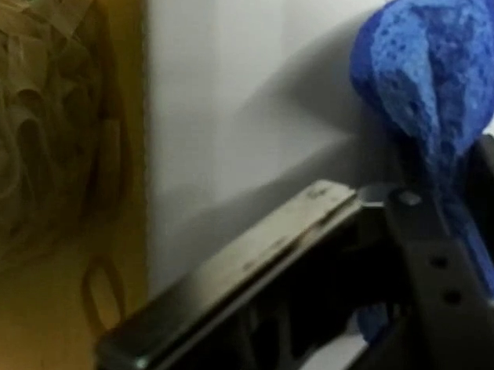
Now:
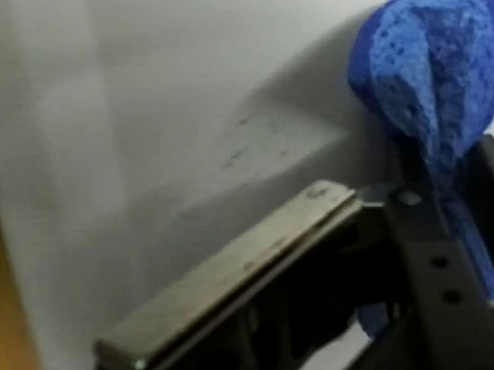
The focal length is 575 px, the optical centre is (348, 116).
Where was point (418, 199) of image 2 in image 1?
on the gripper
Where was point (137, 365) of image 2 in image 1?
on the gripper
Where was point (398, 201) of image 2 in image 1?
on the gripper
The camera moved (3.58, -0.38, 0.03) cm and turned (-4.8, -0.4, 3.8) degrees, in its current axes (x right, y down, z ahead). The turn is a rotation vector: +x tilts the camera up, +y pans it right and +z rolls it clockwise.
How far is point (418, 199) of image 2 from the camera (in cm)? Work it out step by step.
Match in image 1: it moves with the camera, so can't triangulate
Estimated depth ≈ 12.5 cm
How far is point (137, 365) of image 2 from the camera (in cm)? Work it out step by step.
Match in image 1: it moves with the camera, so can't triangulate
Estimated depth ≈ 8.1 cm
